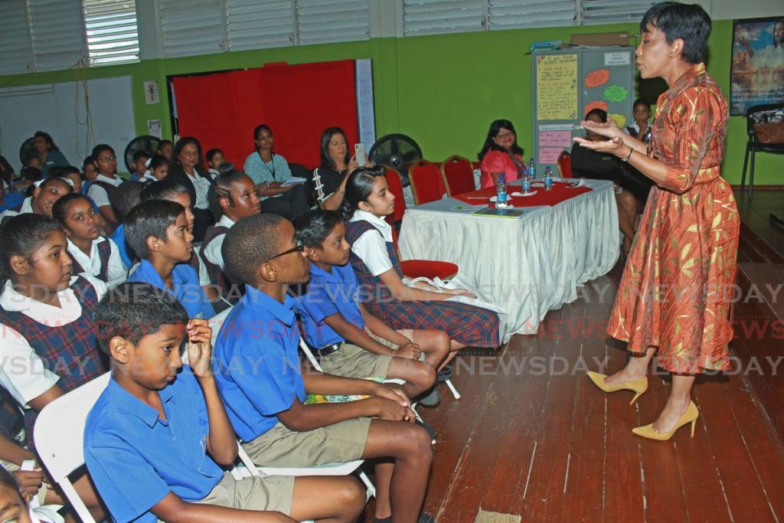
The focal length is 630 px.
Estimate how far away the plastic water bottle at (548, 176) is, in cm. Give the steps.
Edges: (548, 166), (548, 190)
Actual span ≈ 18.7 cm
Span in pixels = 190 − 166 = 24 px
Depth = focal length × actual span / span in pixels = 630 × 18.7 / 24 = 490.9 cm
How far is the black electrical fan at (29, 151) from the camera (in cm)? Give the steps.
Edges: (32, 136), (22, 164)
Actual span ≈ 38.0 cm
Span in pixels = √((32 − 22)² + (164 − 136)²) = 30 px
Depth = focal length × actual span / span in pixels = 630 × 38.0 / 30 = 798.0 cm
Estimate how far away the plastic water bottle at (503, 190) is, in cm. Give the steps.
Edges: (503, 172), (503, 208)
Actual span ≈ 22.3 cm
Span in pixels = 208 − 172 = 36 px
Depth = focal length × actual span / span in pixels = 630 × 22.3 / 36 = 390.2 cm
